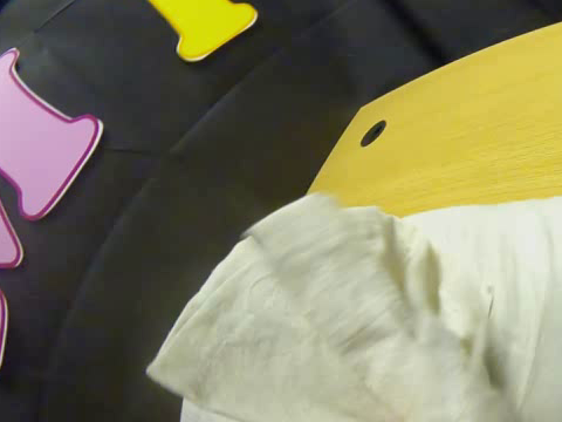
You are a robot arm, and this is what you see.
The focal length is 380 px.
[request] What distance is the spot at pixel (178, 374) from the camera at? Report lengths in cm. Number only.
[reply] 13.7
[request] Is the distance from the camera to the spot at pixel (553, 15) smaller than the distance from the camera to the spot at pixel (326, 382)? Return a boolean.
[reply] false
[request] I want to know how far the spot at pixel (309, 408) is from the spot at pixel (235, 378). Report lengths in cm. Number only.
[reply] 3.1
